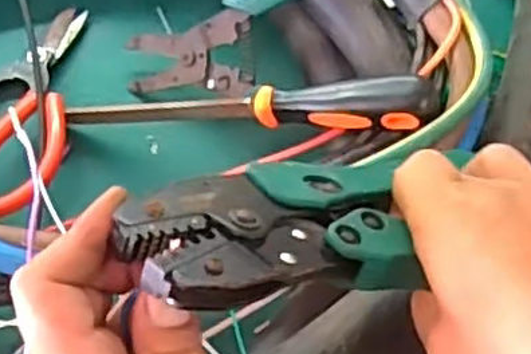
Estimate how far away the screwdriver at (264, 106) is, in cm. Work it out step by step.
Edges: (67, 109), (440, 106)
Physical size parallel to the image plane: about 22.7 cm
Size in pixels = sqrt((440 - 67)^2 + (109 - 106)^2) = 373 px
Focal length: about 860 px
Depth = focal length * physical size / size in pixels = 860 * 22.7 / 373 = 52.3 cm
